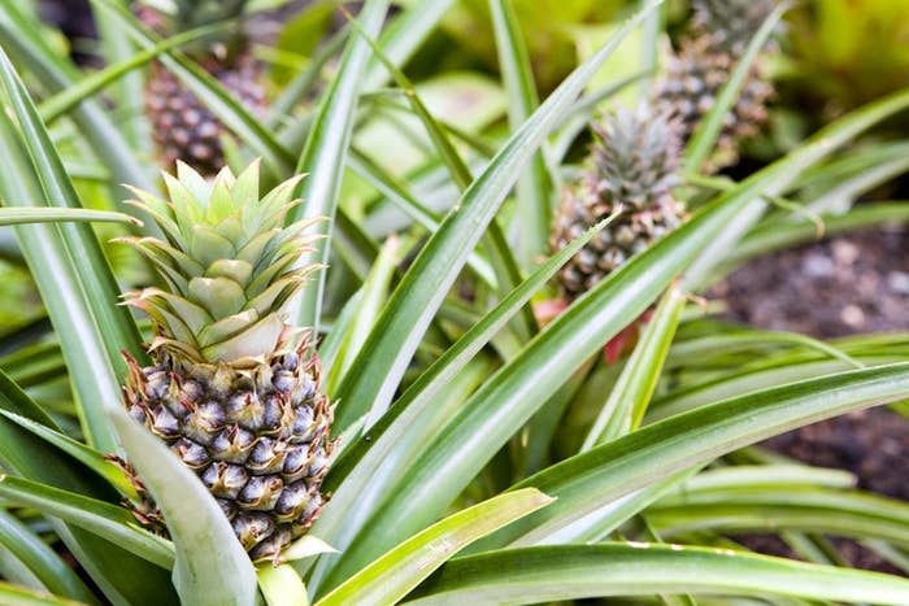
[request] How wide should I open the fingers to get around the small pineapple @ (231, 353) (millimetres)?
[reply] 98
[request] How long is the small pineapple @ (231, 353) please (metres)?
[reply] 0.211
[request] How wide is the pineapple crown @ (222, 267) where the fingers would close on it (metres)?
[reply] 0.105
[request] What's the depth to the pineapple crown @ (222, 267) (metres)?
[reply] 0.733
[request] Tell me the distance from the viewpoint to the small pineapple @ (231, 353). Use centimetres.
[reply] 75.7
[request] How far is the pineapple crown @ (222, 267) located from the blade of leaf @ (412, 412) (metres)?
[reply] 0.141
